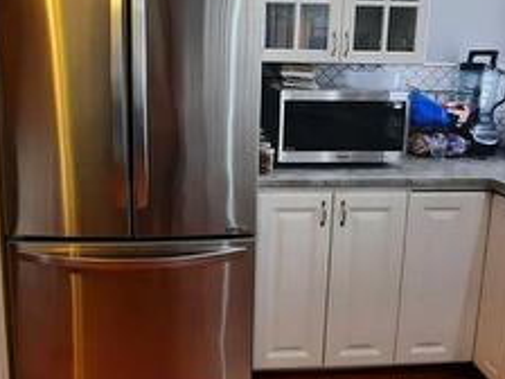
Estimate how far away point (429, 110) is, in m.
2.20
